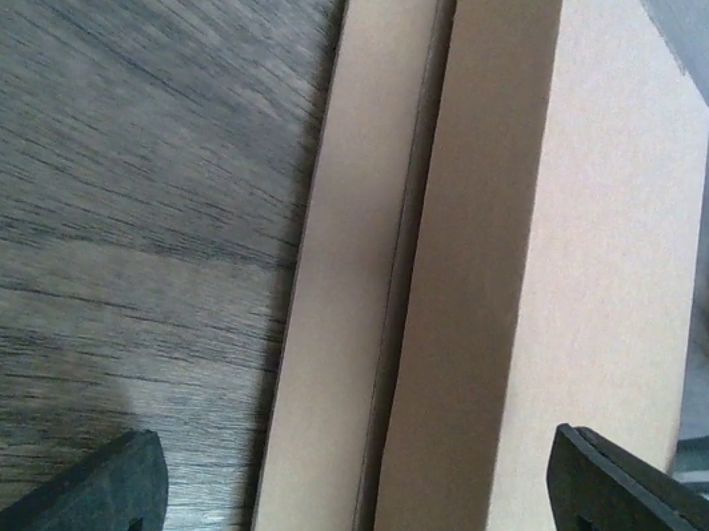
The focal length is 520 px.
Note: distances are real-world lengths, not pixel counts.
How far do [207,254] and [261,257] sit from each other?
0.51 inches

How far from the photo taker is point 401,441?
127 mm

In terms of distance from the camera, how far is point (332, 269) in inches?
5.00

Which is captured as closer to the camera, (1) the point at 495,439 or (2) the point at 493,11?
(1) the point at 495,439

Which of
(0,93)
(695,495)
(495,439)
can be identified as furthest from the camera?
(495,439)

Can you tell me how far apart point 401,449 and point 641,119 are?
12.5 cm

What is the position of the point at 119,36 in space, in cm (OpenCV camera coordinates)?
(-4.4, -4.3, 9.7)

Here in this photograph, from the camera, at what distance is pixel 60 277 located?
92mm

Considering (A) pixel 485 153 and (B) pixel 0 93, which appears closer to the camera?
(B) pixel 0 93

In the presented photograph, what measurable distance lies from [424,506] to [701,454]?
0.494 feet

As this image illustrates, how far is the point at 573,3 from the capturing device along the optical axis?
0.12m

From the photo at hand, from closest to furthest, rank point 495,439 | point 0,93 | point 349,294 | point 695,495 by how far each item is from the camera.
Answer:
point 695,495
point 0,93
point 495,439
point 349,294

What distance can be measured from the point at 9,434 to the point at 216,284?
45 mm

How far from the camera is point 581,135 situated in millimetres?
131

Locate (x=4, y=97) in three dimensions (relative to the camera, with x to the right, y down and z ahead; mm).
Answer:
(-58, -28, 86)

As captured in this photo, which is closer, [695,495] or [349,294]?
[695,495]

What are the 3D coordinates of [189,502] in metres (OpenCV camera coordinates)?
(-0.034, 0.049, 0.107)

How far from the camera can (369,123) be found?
0.13 meters

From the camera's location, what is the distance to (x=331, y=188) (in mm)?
127

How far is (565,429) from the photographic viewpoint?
0.09m

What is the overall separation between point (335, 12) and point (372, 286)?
0.07m

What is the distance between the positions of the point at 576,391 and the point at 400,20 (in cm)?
10.8

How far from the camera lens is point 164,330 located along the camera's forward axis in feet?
0.34
